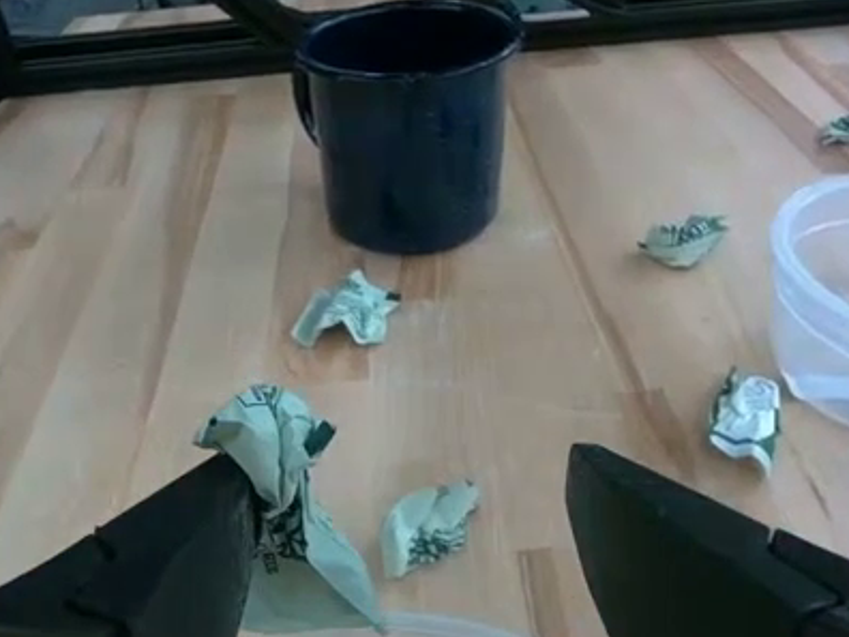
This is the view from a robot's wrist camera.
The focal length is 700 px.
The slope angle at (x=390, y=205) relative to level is 89°.
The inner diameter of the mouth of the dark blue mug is 8.5 cm.
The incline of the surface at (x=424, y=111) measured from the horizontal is 85°.
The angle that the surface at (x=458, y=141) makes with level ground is 88°.
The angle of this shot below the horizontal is 41°.
